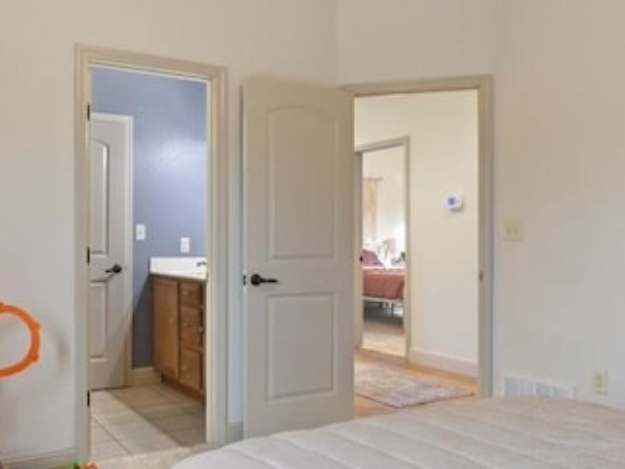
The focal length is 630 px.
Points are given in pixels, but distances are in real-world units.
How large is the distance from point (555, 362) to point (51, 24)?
3.10m

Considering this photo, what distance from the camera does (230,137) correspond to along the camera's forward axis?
348 centimetres

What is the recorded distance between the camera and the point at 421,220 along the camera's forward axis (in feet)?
19.6

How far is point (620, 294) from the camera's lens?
10.6ft

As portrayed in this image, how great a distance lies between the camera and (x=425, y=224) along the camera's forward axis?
595cm

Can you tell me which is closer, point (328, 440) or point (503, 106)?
point (328, 440)

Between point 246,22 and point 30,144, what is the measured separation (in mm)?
1428

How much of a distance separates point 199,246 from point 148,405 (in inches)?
54.2

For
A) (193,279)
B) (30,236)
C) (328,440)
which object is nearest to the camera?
(328,440)

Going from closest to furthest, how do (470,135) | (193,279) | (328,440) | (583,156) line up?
(328,440) → (583,156) → (193,279) → (470,135)

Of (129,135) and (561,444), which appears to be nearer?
(561,444)

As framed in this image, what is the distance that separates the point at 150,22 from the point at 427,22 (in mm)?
1638

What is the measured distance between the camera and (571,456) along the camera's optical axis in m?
1.43

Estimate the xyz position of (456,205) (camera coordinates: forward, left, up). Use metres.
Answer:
(5.61, -1.23, 0.25)

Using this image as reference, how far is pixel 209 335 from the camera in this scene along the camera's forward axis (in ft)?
11.3

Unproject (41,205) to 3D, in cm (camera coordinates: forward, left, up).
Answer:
(287, 129, 14)

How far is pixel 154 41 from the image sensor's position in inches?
128

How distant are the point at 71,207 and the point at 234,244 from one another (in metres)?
0.92

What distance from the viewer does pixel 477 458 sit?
1.39 metres

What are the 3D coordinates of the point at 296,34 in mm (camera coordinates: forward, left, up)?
(3787, 104, 1190)

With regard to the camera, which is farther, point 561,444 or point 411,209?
point 411,209

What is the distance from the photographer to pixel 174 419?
3854 mm

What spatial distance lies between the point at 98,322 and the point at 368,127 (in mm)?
3458
